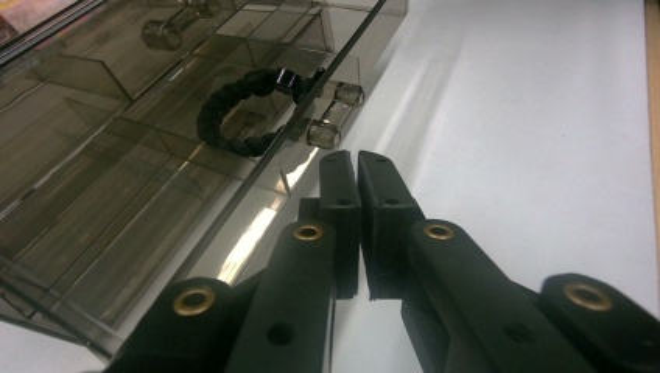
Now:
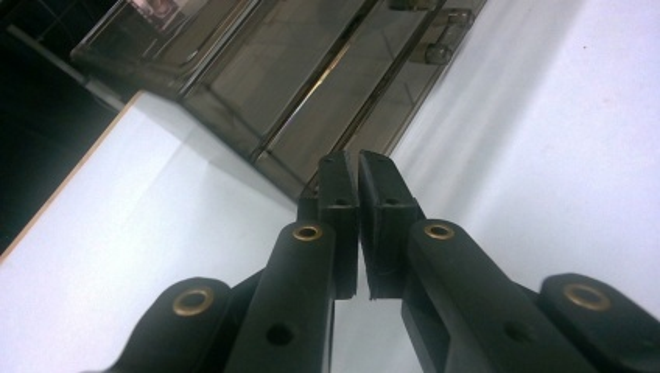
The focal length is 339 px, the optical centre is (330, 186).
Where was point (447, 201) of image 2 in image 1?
hidden
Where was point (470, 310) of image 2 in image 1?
on the gripper
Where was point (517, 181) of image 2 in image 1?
hidden
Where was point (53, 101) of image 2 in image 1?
out of view
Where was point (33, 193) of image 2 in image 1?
out of view
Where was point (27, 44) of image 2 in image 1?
out of view
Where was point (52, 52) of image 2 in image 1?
out of view
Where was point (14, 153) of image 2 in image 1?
out of view
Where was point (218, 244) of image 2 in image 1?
out of view
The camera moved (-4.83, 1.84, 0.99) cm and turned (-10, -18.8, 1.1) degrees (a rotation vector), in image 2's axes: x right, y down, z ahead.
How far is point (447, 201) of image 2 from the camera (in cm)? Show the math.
Match in image 1: hidden, so can't triangulate
Depth by eye ≈ 15.4 cm
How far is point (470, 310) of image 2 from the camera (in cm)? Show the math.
Match in image 1: it moves with the camera, so can't triangulate
Depth by eye ≈ 5.0 cm
